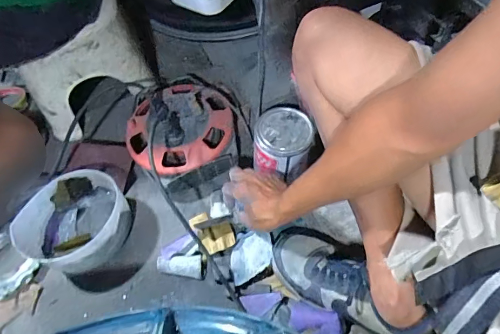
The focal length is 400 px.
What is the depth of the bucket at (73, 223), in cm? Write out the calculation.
Edge pixels: (108, 174), (25, 257)
Actual size ≈ 20.2 cm
Apparent size = √((108 - 25)² + (257 - 174)²) = 117 px
Depth = focal length · actual size / apparent size = 400 · 20.2 / 117 = 69.1 cm
